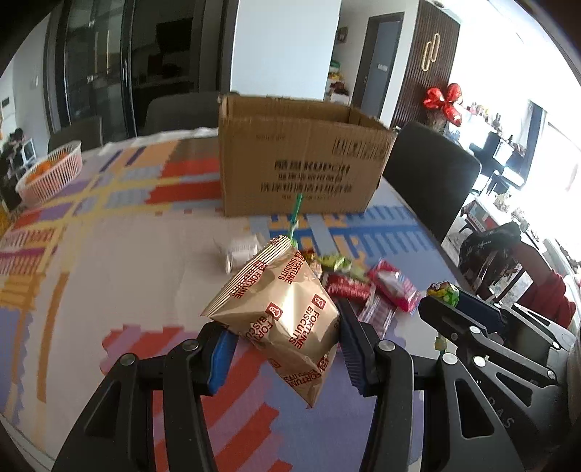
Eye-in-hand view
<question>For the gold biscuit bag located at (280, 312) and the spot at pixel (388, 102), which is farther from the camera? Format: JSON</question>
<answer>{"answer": "spot at pixel (388, 102)"}</answer>
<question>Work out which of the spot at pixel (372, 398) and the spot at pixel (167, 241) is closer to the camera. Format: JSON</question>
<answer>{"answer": "spot at pixel (372, 398)"}</answer>
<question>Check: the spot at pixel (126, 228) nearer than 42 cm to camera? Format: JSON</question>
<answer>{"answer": true}</answer>
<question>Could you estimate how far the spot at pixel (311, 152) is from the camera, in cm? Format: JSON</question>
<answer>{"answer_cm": 25.6}</answer>
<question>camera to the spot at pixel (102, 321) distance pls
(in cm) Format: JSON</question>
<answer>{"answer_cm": 17.7}</answer>
